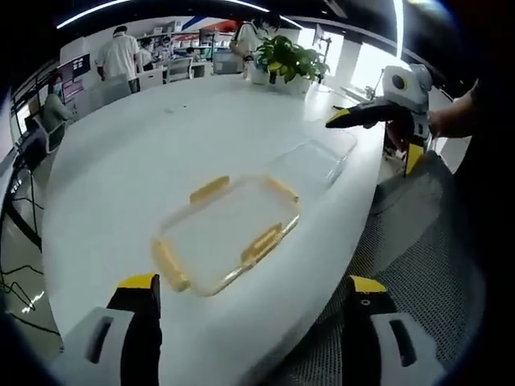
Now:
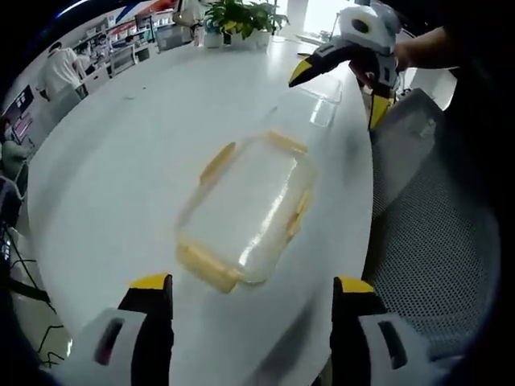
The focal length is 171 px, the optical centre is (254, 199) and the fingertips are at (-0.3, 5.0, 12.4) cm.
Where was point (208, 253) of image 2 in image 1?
[174, 256]
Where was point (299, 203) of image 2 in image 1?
[260, 239]
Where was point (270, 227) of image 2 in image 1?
[233, 254]
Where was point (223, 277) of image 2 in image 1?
[177, 277]
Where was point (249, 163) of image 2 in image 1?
[239, 198]
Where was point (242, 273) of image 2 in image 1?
[193, 280]
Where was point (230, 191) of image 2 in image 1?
[213, 216]
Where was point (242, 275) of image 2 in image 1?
[192, 282]
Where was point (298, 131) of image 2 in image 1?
[295, 180]
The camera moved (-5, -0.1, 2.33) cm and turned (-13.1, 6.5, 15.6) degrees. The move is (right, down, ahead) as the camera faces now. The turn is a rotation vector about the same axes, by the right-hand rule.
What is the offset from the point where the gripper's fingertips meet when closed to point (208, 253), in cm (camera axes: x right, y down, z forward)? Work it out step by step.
Same point in image 1: (174, 256)
Lens distortion: too large to triangulate
Estimated depth ≈ 15.5 cm
Right of the camera ≈ -4.5 cm
Down from the camera ≈ 5.2 cm
From the fingertips = (right, down, depth) - fingertips = (-4.5, 5.2, 15.5) - (-0.3, 5.0, 12.4) = (-4.2, 0.2, 3.1) cm
If I closed now, would that point be between the fingertips? no
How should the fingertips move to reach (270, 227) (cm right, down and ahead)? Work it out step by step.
Same point in image 1: (233, 254)
Lens distortion: small
Corrected for the turn = (233, 254) rotated by (13.1, -6.5, -15.6) degrees = (225, 220)
Shift in x = 225 - 270 = -45 px
Pixels from centre = 225 - 254 = -29 px
Depth = (focal length × move right - pixels from centre × move ahead) / shift = (171 × (-5) - (-29) × 2.33) / (-45) = (-855 - (-67.57)) / (-45) = -787.43 / (-45) = 17.5 cm
Right of the camera = (x - centre x) × depth / focal length = (270 - 254) × 17.5 / 171 = 1.6 cm
Down from the camera = (y - centre y) × depth / focal length = (227 - 199) × 17.5 / 171 = 2.9 cm
From the fingertips = (right, down, depth) - fingertips = (1.6, 2.9, 17.5) - (-0.3, 5.0, 12.4) = (1.9, -2.1, 5.1) cm
If I closed now, would that point be between the fingertips? no
